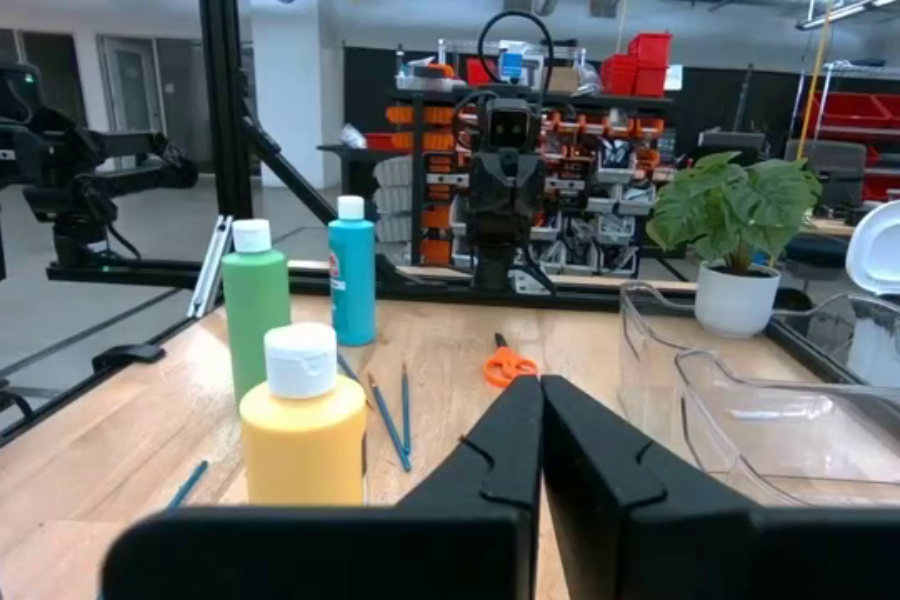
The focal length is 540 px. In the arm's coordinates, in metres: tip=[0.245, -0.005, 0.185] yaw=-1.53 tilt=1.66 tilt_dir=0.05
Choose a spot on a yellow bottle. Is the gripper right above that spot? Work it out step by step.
Yellow bottle: pixel (302, 409)
Spot straight below the gripper: below the image
Gap right in the image ≈ -0.078 m
Gap up in the image ≈ 0.090 m
Image right, in the arm's axes = (cos(yaw), sin(yaw)) = (cos(-1.53), sin(-1.53)) = (0.041, -0.999)
Image up, in the arm's axes = (-sin(yaw), cos(yaw)) = (0.999, 0.041)
Move = gap right × image right + gap up × image up = -0.078 × (0.041, -0.999) + 0.090 × (0.999, 0.041) = (0.087, 0.082) m
Goal = tip + move = (0.245, -0.005) + (0.087, 0.082) = (0.332, 0.077) m
Length of the move = √(0.087² + 0.082²) = 0.120 m
Lined up (within 0.02 m)? 0.120 ≥ 0.02, so no
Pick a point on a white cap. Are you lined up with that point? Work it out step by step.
White cap: pixel (299, 344)
Spot straight below the gripper: below the image
Gap right in the image ≈ -0.082 m
Gap up in the image ≈ 0.099 m
Image right, in the arm's axes = (cos(yaw), sin(yaw)) = (cos(-1.53), sin(-1.53)) = (0.041, -0.999)
Image up, in the arm's axes = (-sin(yaw), cos(yaw)) = (0.999, 0.041)
Move = gap right × image right + gap up × image up = -0.082 × (0.041, -0.999) + 0.099 × (0.999, 0.041) = (0.096, 0.086) m
Goal = tip + move = (0.245, -0.005) + (0.096, 0.086) = (0.341, 0.081) m
Length of the move = √(0.096² + 0.086²) = 0.129 m
Lined up (within 0.02 m)? 0.129 ≥ 0.02, so no
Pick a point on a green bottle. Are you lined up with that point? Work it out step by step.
Green bottle: pixel (257, 265)
Spot straight below the gripper: below the image
Gap right in the image ≈ -0.184 m
Gap up in the image ≈ 0.305 m
Image right, in the arm's axes = (cos(yaw), sin(yaw)) = (cos(-1.53), sin(-1.53)) = (0.041, -0.999)
Image up, in the arm's axes = (-sin(yaw), cos(yaw)) = (0.999, 0.041)
Move = gap right × image right + gap up × image up = -0.184 × (0.041, -0.999) + 0.305 × (0.999, 0.041) = (0.297, 0.196) m
Goal = tip + move = (0.245, -0.005) + (0.297, 0.196) = (0.542, 0.191) m
Length of the move = √(0.297² + 0.196²) = 0.356 m
Lined up (within 0.02 m)? 0.356 ≥ 0.02, so no
